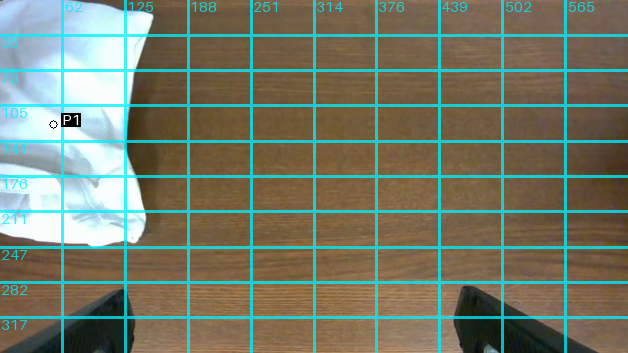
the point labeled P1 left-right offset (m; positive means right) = -0.198
